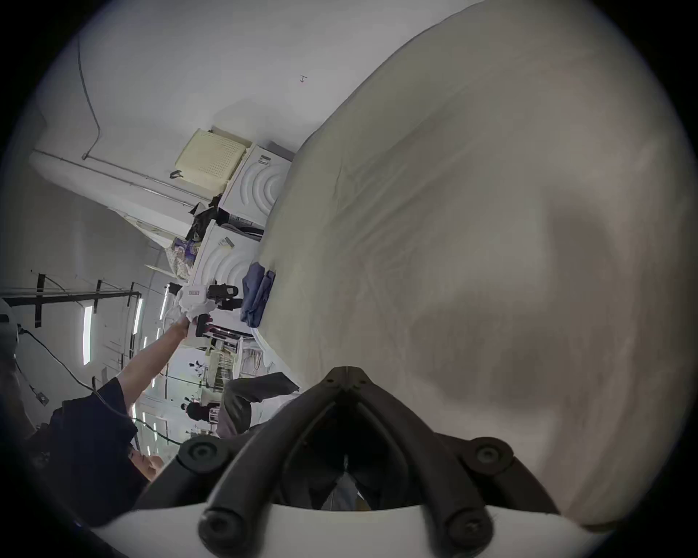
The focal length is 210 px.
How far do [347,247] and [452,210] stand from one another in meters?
0.14

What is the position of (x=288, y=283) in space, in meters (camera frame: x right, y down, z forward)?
(-0.127, 0.008, 0.421)

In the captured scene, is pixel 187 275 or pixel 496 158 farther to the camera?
pixel 187 275

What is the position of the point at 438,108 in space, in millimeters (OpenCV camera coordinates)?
(109, -207, 179)

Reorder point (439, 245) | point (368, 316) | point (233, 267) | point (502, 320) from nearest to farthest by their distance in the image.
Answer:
point (502, 320) → point (439, 245) → point (368, 316) → point (233, 267)

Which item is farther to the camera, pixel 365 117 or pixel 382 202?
pixel 365 117

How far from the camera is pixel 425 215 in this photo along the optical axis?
0.537ft

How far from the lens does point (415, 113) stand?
21.7cm

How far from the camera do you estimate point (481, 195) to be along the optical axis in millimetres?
121

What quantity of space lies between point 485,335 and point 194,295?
0.67 metres

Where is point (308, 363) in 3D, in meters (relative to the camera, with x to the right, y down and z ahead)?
(-0.055, 0.113, 0.259)

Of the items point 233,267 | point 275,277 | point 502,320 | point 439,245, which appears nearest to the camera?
point 502,320

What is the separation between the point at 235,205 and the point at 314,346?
119.9 cm

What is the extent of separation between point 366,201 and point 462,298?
7.12 inches

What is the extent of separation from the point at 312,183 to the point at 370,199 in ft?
1.16

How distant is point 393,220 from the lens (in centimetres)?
19.7

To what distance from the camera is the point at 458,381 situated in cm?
10.2

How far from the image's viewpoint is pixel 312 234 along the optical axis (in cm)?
38.4

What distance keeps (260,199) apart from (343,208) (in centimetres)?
112.8

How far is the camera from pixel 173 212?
1.51m

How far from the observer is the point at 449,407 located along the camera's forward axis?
0.10m

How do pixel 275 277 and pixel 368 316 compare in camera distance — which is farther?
pixel 275 277

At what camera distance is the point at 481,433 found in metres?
0.08
